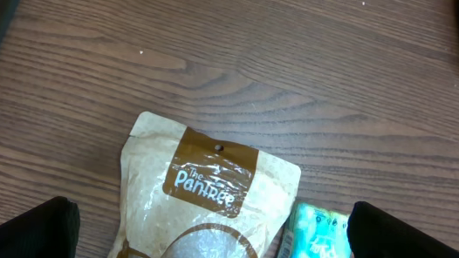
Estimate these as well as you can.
### L/R offset to the brown Pantree pouch from the tips? Answer in m. Reply in plain English.
I'd say 0.007 meters to the left.

### How far is it, along the gripper's heading, from the fingertips to the brown Pantree pouch? Answer in m. Reply in plain English.
Around 0.106 meters forward.

